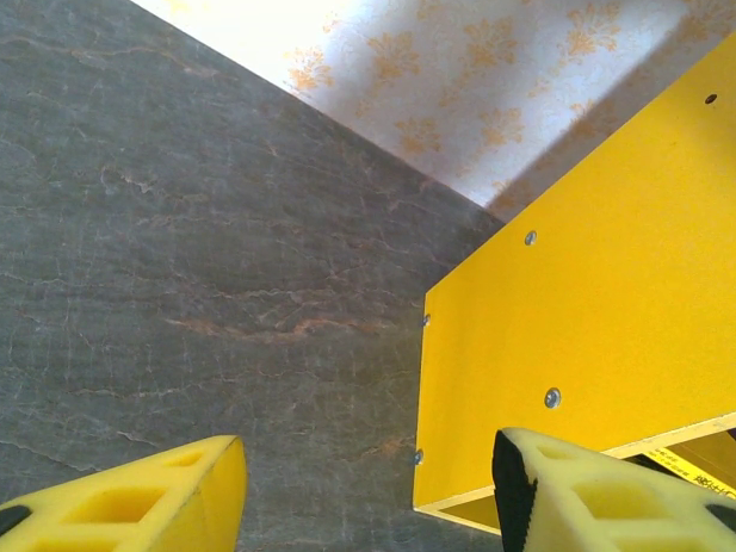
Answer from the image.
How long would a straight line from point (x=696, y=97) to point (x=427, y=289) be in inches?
The distance separating point (x=696, y=97) and point (x=427, y=289) is roughly 10.5 inches.
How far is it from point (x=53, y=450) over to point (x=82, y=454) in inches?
As the crow flies, point (x=53, y=450) to point (x=82, y=454) is 0.6 inches.
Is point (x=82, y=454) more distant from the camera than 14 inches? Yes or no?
No
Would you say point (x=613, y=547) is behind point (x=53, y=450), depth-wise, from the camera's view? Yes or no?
No
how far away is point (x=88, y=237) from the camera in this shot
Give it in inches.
Point (x=88, y=237) has a depth from the camera of 12.6 inches.
